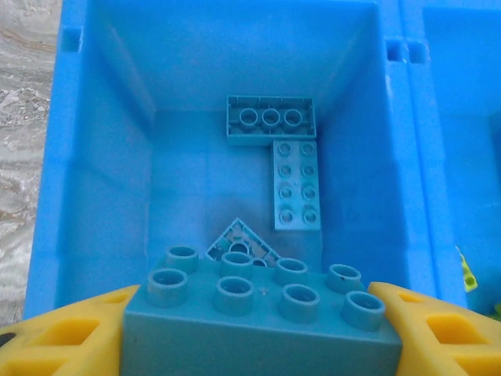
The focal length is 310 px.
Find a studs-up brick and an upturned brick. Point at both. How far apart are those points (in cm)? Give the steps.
Studs-up brick: pixel (297, 186), depth ≈ 21.4 cm
Upturned brick: pixel (270, 119), depth ≈ 22.5 cm
Offset in the image plane ≈ 5.2 cm
Depth offset = 22.5 − 21.4 = 1.1 cm
Straight-line distance = √(offset in the image plane² + depth offset²) = √(5.2² + 1.1²) = 5.3 cm
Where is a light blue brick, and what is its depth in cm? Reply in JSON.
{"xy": [258, 330], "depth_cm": 6.3}
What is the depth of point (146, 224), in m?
0.22
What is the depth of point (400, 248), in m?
0.12
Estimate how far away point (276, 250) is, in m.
0.22
